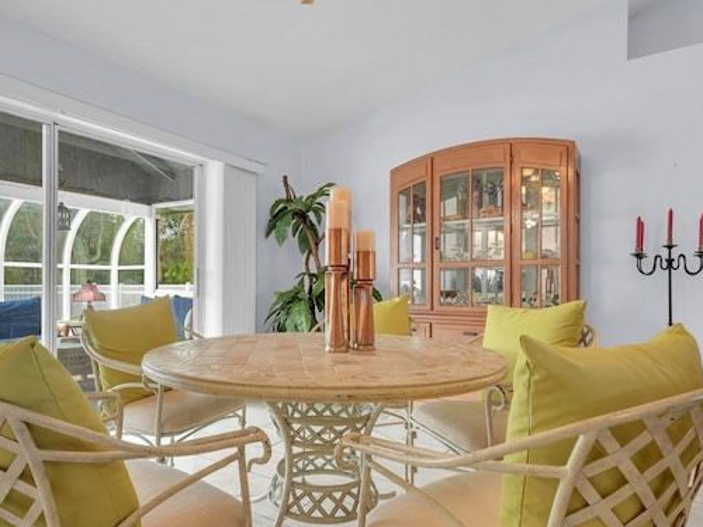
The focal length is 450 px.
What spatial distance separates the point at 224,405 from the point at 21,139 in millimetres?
1980

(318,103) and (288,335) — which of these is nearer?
(288,335)

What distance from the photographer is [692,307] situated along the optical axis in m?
3.10

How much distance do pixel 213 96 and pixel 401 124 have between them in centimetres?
164

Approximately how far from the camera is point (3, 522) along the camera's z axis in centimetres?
74

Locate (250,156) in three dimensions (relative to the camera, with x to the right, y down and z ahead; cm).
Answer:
(-90, -94, 396)

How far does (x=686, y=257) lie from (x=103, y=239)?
383 centimetres

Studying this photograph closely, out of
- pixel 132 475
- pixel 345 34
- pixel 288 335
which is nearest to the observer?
pixel 132 475

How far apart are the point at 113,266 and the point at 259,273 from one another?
4.52 feet

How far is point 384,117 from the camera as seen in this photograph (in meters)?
4.18

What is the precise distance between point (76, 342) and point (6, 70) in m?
1.57

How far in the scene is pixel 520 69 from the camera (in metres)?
3.60

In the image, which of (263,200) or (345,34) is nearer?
(345,34)

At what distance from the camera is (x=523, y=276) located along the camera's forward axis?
312 centimetres

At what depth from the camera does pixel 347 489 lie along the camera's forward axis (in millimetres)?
1601

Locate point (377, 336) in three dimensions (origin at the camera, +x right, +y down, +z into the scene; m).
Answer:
(0.11, 0.33, 1.99)

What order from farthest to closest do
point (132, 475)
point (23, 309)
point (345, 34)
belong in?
point (345, 34), point (23, 309), point (132, 475)

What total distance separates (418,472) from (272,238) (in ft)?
8.58

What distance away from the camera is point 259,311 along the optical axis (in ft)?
13.6

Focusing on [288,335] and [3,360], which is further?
[288,335]

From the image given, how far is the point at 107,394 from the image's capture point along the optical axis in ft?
4.25

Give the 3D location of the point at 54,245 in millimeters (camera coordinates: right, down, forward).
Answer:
(-1796, -110, 2570)

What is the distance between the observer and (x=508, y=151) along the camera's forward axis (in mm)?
3163
